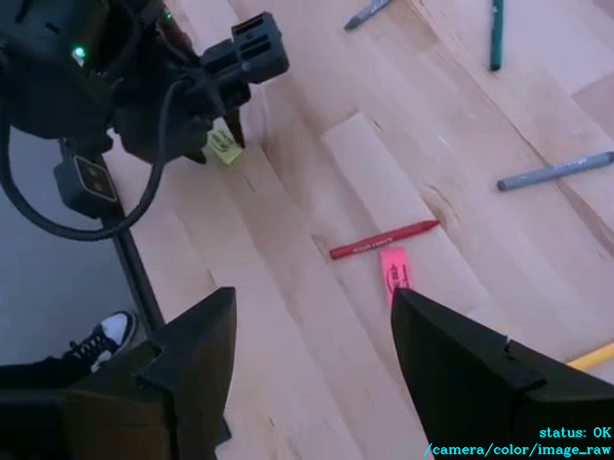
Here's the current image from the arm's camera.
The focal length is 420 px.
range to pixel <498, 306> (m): 0.306
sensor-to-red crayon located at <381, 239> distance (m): 0.333
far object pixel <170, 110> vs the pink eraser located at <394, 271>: pink eraser located at <394, 271>
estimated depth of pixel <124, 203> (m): 0.400
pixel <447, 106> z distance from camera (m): 0.356
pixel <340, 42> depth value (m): 0.396
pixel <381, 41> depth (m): 0.387
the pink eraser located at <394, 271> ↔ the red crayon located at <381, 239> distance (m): 0.028
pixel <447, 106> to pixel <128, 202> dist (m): 0.307
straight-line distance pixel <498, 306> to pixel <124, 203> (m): 0.342
